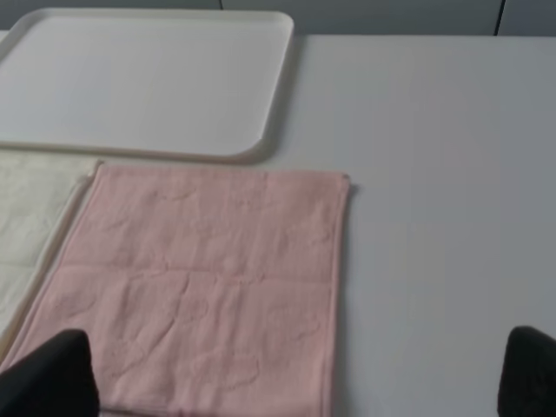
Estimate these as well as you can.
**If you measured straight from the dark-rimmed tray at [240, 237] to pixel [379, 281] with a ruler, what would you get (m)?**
Can't see any dark-rimmed tray

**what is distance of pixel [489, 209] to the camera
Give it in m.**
0.442

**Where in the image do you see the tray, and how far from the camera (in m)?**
[148, 82], 0.576 m

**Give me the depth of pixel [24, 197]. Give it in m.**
0.480

